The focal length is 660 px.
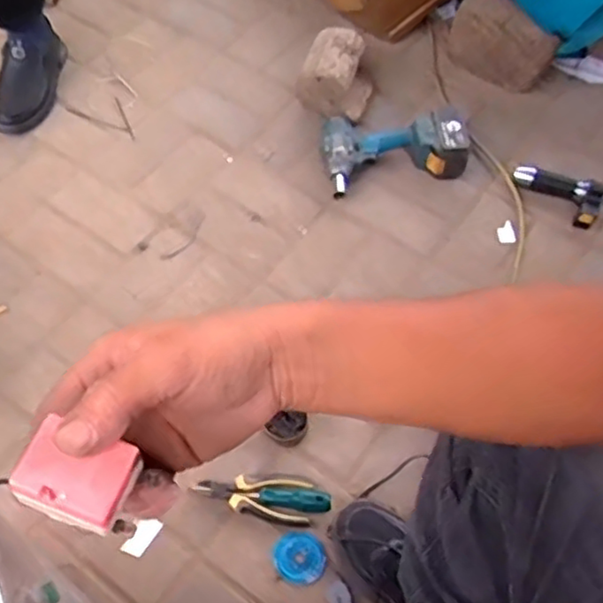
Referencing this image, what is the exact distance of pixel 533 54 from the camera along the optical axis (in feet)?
3.995

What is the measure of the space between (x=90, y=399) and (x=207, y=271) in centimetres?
80.6

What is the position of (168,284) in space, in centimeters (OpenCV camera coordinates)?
(-21.3, -2.7, 103.6)

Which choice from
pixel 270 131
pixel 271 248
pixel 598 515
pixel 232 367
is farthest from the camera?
pixel 270 131

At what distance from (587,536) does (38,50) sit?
3.835 feet

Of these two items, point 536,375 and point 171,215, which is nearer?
point 536,375

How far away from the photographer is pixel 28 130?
1.184 meters

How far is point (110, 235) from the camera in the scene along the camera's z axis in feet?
3.501

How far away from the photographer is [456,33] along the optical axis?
1.278 meters

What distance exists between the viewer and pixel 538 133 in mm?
1264

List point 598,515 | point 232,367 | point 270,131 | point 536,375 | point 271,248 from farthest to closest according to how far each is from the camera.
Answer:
point 270,131 > point 271,248 > point 598,515 > point 536,375 > point 232,367

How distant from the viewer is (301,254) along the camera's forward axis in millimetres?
1089

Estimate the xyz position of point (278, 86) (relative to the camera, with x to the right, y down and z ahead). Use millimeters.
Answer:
(-46, -408, 1295)

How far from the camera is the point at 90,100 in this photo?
1.235 meters

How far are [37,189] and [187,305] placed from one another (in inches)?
13.84

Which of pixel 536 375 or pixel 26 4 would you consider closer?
pixel 536 375

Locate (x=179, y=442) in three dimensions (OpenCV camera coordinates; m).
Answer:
(-0.062, 0.071, 0.322)

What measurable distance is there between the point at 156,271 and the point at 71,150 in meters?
0.308

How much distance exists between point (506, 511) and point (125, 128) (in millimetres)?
985

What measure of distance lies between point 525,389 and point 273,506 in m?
0.564

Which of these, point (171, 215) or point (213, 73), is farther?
point (213, 73)

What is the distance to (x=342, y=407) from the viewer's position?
0.339 meters

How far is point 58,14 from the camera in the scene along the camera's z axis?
4.383 ft
